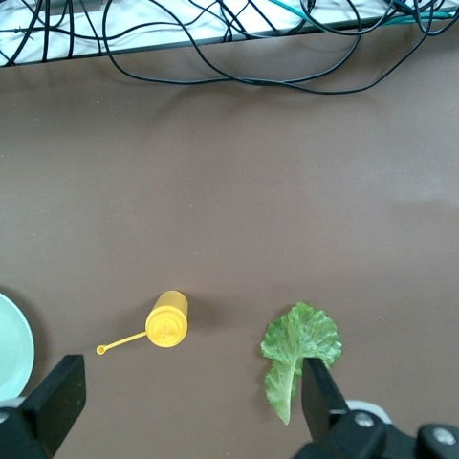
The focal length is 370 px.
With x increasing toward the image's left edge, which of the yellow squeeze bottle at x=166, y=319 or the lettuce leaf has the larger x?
the yellow squeeze bottle

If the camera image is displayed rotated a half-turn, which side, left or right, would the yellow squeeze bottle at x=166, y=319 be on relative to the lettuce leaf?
right

